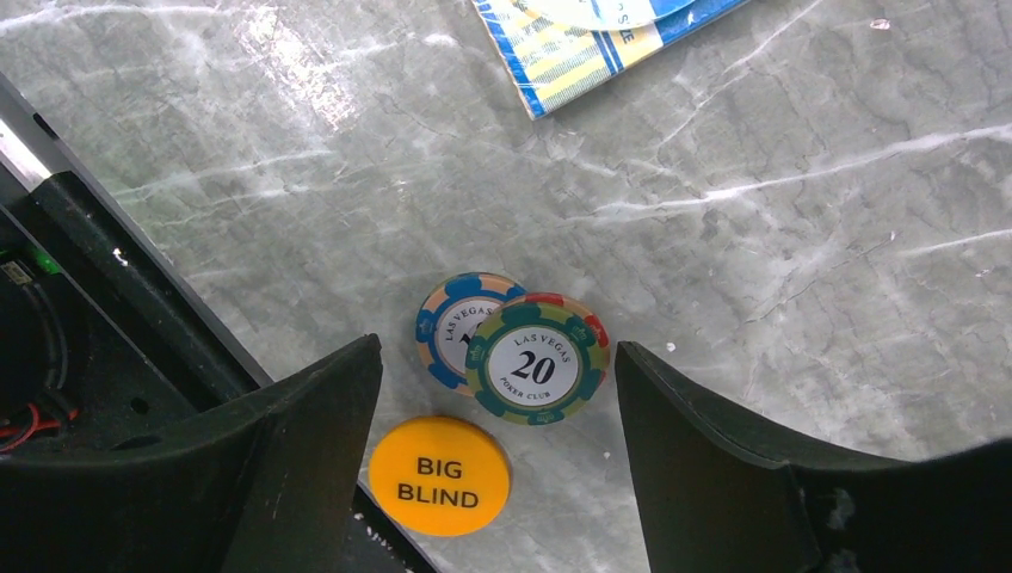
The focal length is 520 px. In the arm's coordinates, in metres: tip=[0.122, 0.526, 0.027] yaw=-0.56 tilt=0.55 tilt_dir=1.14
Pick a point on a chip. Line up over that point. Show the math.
Chip: pixel (469, 297)
Where the gripper would land: (495, 349)
Offset right in the picture: about -0.007 m
Offset up in the picture: about 0.013 m
Picture right, in the arm's axes = (cos(yaw), sin(yaw)) = (cos(-0.56), sin(-0.56)) = (0.847, -0.531)
Picture up, in the arm's axes = (-sin(yaw), cos(yaw)) = (0.531, 0.847)
Move = offset right * picture right + offset up * picture up = -0.007 * (0.847, -0.531) + 0.013 * (0.531, 0.847) = (0.001, 0.015) m
Goal = tip + move = (0.122, 0.526) + (0.001, 0.015) = (0.123, 0.541) m
Length of the move = sqrt(0.001^2 + 0.015^2) = 0.015 m
Lined up already (within 0.02 m)? 0.015 < 0.02, so yes
